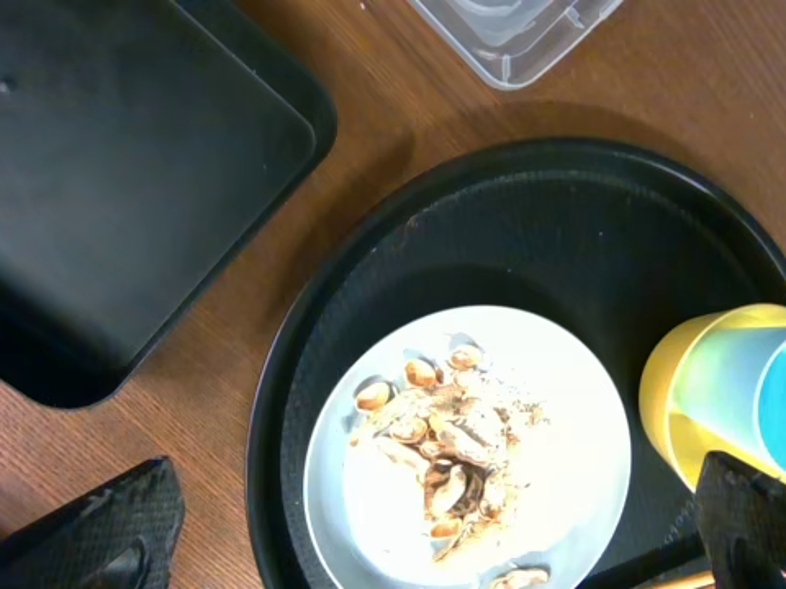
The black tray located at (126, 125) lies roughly 25.5 cm from the fingertips.
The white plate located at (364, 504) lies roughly 22.2 cm from the fingertips.
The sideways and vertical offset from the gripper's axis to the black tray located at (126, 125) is 15.6 cm left and 3.3 cm up.
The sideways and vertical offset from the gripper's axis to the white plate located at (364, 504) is 4.4 cm left and 16.3 cm down.
